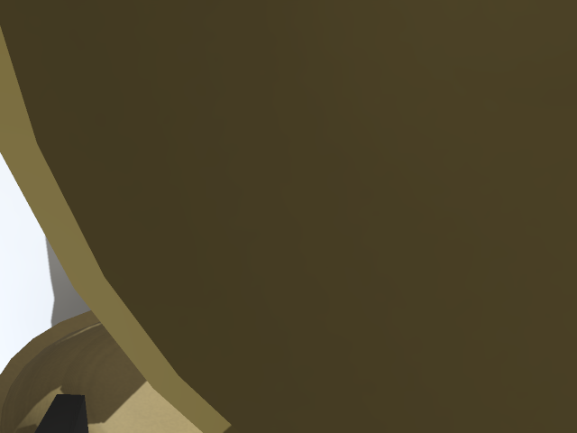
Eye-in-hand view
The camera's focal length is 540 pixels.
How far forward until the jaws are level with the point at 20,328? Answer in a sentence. Along where the gripper points, the separation between its tips and the point at 20,328 is 0.7 centimetres.
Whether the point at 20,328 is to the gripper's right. Nope.
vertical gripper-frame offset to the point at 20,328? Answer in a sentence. From the hand camera's perspective, the point at 20,328 is offset from the gripper centerline by 2.2 centimetres up.
